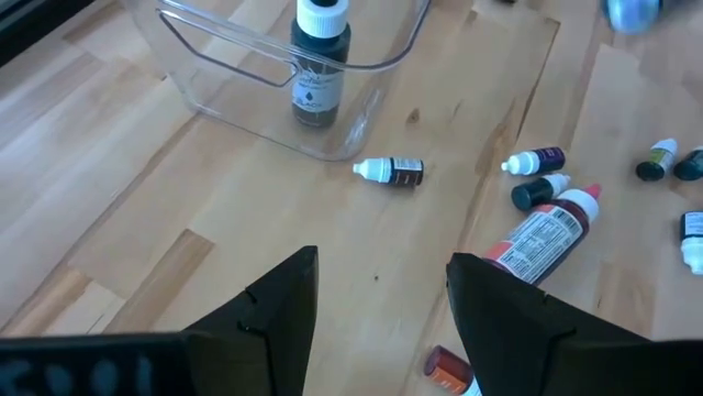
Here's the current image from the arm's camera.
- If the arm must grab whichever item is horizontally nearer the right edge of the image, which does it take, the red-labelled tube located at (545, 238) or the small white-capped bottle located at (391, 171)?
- The red-labelled tube
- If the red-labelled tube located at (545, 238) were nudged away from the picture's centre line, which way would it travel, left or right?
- Right
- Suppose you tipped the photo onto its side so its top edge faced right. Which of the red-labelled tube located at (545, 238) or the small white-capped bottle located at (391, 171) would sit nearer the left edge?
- The red-labelled tube
